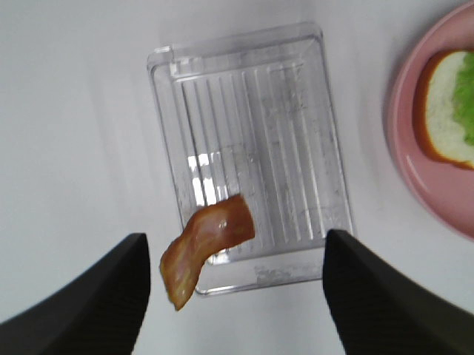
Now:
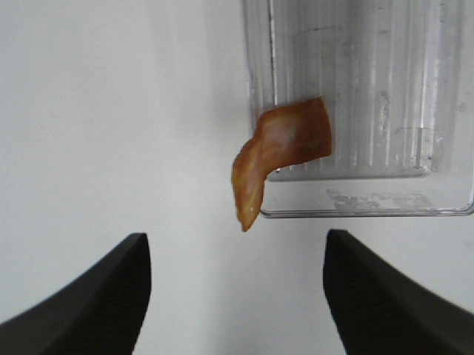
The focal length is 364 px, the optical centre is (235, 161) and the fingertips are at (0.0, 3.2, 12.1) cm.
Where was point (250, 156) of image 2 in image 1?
[179, 249]
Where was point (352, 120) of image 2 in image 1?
[267, 209]
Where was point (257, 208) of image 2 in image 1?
[189, 290]
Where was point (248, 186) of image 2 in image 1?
[177, 274]
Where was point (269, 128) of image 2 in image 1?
[203, 222]
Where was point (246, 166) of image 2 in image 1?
[175, 258]
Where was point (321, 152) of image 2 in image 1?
[247, 236]
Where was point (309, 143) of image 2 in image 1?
[236, 230]
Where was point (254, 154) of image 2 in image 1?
[183, 247]
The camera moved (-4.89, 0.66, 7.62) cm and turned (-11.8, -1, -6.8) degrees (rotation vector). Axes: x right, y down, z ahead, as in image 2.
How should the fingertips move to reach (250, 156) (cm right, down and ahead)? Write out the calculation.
Match in image 1: (179, 249)
Lens distortion: small
Corrected for the turn = (179, 249) rotated by (11.8, 1, 6.8) degrees = (181, 166)
Shift in x = 181 - 250 = -69 px
Pixels from centre = 181 - 235 = -54 px
Depth = (focal length * move right - pixels from centre * move ahead) / shift = (364 * (-4.89) - (-54) * 7.62) / (-69) = (-1779.96 - (-411.48)) / (-69) = -1368.48 / (-69) = 19.8 cm
Right of the camera = (x - centre x) * depth / focal length = (250 - 235) * 19.8 / 364 = 0.8 cm
Down from the camera = (y - centre y) * depth / focal length = (156 - 161) * 19.8 / 364 = -0.3 cm
Offset = (right, down, depth) - fingertips = (0.8, -0.3, 19.8) - (0.0, 3.2, 12.1) = (0.8, -3.5, 7.7) cm
If I closed now, would that point be between the fingertips? no
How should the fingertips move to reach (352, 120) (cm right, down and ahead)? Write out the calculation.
Match in image 1: (267, 209)
Lens distortion: small
Corrected for the turn = (267, 209) rotated by (11.8, 1, 6.8) degrees = (272, 138)
Shift in x = 272 - 352 = -80 px
Pixels from centre = 272 - 235 = 37 px
Depth = (focal length * move right - pixels from centre * move ahead) / shift = (364 * (-4.89) - 37 * 7.62) / (-80) = (-1779.96 - 281.94) / (-80) = -2061.9 / (-80) = 25.8 cm
Right of the camera = (x - centre x) * depth / focal length = (352 - 235) * 25.8 / 364 = 8.3 cm
Down from the camera = (y - centre y) * depth / focal length = (120 - 161) * 25.8 / 364 = -2.9 cm
Offset = (right, down, depth) - fingertips = (8.3, -2.9, 25.8) - (0.0, 3.2, 12.1) = (8.3, -6.1, 13.7) cm
If I closed now, would that point be between the fingertips? no
